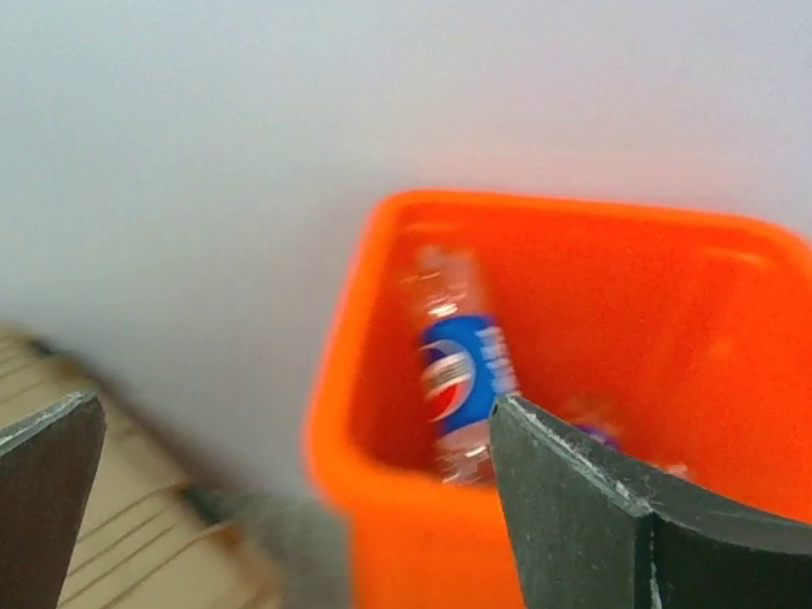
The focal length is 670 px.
Operator: What's the fingertip-to-target distance if the target is the tan toolbox at [171, 600], in cm? Just the number.
Robot: 32.6
